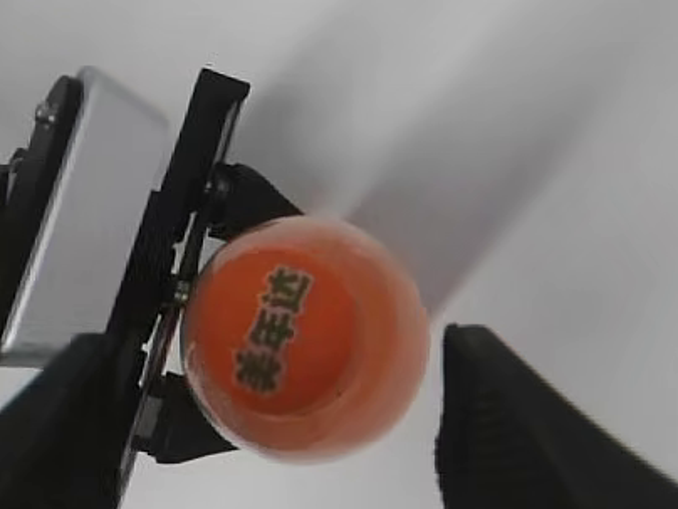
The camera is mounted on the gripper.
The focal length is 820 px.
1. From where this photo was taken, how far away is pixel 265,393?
Depth: 144 millimeters.
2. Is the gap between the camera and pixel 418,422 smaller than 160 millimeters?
No
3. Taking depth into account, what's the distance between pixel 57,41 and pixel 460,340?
approx 345 millimeters
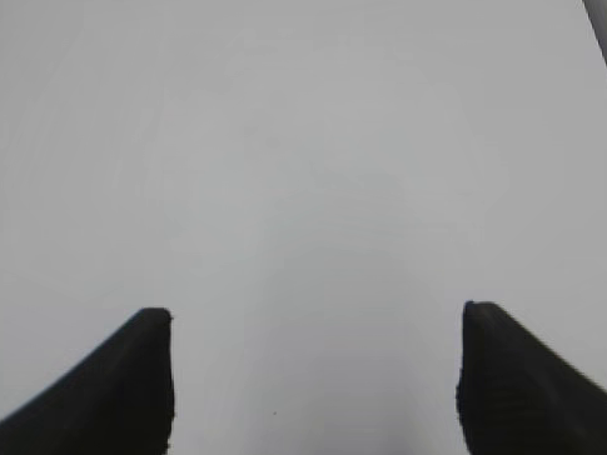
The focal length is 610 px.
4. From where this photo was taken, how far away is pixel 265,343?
Depth: 361 millimeters.
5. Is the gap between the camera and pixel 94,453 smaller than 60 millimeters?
No
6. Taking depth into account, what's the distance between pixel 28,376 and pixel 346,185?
approx 230 millimeters
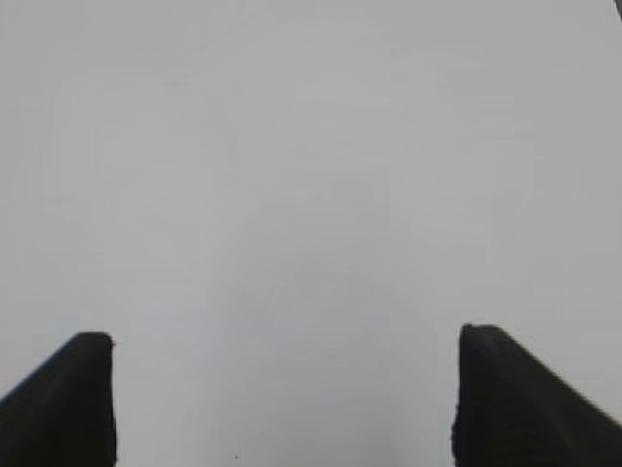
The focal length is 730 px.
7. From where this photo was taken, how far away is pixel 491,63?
Depth: 516 millimeters.
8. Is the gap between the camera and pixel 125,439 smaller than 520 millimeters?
Yes
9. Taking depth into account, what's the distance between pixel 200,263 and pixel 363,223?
approx 97 millimeters
